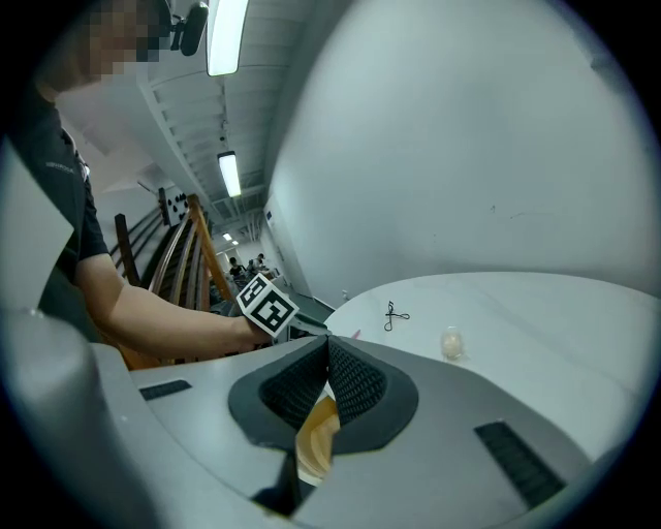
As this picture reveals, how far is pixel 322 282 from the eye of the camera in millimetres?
2002

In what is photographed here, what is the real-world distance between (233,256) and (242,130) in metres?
3.218

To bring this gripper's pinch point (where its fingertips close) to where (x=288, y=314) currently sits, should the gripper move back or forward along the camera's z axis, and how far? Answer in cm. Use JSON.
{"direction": "forward", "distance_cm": 13.7}

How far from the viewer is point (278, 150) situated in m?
1.579

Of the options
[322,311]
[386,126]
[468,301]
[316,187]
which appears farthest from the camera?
[322,311]

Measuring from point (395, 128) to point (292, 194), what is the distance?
4.687 feet

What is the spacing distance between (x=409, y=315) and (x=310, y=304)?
8.153ft

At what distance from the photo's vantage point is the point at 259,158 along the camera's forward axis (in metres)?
2.080

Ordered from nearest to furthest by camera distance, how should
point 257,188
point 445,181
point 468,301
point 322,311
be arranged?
point 468,301 < point 445,181 < point 322,311 < point 257,188

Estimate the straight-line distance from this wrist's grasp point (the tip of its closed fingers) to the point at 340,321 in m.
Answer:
0.446

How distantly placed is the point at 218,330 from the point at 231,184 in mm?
2486

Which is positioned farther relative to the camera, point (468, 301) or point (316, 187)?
point (316, 187)

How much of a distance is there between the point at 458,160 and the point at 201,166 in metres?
2.708

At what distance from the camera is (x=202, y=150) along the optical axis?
133.1 cm

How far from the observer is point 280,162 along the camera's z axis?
5.480ft

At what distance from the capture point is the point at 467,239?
1.514 ft

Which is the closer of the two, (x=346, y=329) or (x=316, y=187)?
(x=346, y=329)

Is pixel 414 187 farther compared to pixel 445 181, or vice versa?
pixel 414 187

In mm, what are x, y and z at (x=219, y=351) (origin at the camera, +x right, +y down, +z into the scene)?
(-190, 152, 213)

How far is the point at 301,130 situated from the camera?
1062 mm

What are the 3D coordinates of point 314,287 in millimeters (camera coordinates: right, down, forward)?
(-252, 385, 2427)

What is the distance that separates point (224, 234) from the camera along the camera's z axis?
3680 mm

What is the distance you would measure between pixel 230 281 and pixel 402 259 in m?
2.880

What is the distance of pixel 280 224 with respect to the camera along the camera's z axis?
261.5 cm

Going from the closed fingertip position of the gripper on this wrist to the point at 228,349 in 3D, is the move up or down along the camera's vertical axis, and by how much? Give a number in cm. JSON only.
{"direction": "down", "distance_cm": 9.7}

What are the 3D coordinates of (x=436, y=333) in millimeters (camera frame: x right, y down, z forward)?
(253, 167, 314)

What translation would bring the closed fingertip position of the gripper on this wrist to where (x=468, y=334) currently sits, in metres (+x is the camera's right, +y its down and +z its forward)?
(0.314, 0.105, 0.156)
